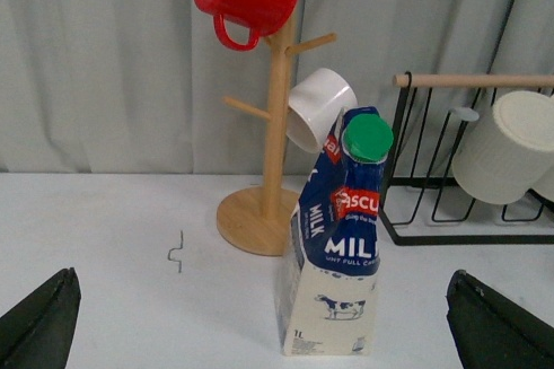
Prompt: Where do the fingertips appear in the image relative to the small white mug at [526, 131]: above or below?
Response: Below.

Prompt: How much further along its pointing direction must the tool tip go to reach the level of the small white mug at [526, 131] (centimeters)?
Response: ~30.1cm.

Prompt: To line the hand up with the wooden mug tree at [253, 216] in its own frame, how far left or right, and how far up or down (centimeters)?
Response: 3.8cm right, then 23.3cm down.

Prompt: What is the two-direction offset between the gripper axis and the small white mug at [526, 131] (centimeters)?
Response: 28.1cm right, then 10.0cm down.

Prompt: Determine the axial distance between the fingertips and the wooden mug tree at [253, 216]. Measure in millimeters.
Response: ~358mm.

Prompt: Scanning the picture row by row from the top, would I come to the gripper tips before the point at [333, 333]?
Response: Yes.

